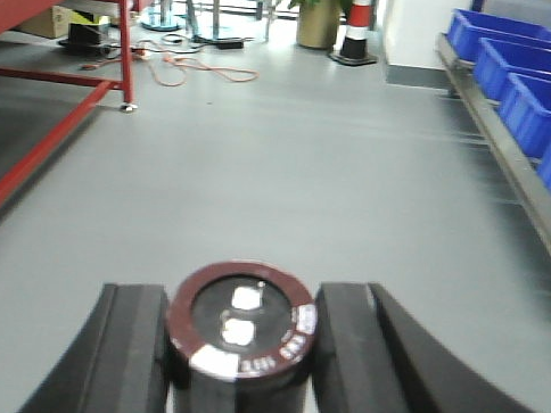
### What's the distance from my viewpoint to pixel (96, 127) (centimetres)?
Pixel (96, 127) has a depth from the camera of 259.9 centimetres.

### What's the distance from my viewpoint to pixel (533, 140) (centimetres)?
Pixel (533, 140) has a depth from the camera of 193.8 centimetres.

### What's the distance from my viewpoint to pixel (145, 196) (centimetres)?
Pixel (145, 196) has a depth from the camera of 212.6 centimetres.

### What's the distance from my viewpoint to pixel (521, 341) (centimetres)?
Pixel (521, 341) has a depth from the camera of 166.6 centimetres.

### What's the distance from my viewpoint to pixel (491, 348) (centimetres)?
Pixel (491, 348) has a depth from the camera of 163.5 centimetres.

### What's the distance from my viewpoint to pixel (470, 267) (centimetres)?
Pixel (470, 267) has a depth from the camera of 193.6 centimetres.

